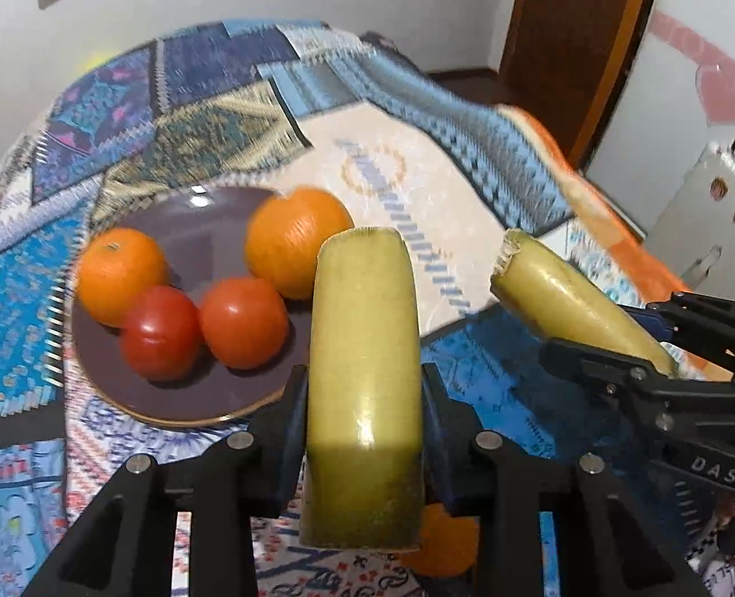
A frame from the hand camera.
Is the colorful cloth at pixel [423, 175] nearer to the camera than the plate at pixel [229, 402], or the other way round? The plate.
Under 90 mm from the camera, point [272, 312]? True or false? False.
Would you say point [163, 283] lies more than 79 mm from where the camera is? True or false? True.
How far from the camera would you say point [436, 132] is in millimeters? Roughly 287 mm.
So which is further, point [417, 394] or point [288, 300]? Point [288, 300].
distance camera point [479, 300]
[millimeters] Roughly 224 mm.
Where along the depth axis is point [293, 340], counting from the camera in millimeters? Roughly 197 mm.
Please estimate how far point [272, 312] lies from point [288, 300]. [millimeters] Roughly 45 mm.
